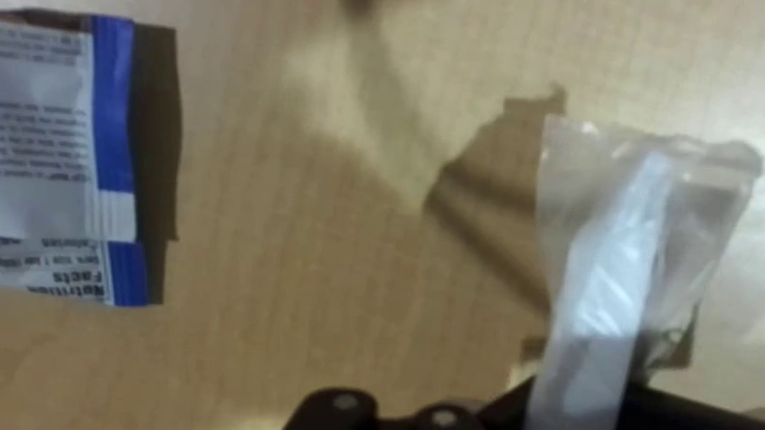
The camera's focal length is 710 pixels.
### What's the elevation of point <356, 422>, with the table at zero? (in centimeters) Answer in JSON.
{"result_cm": 7.6}

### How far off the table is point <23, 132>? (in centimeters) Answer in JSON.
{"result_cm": 1.5}

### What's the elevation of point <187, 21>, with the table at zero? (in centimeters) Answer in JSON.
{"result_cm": 0.0}

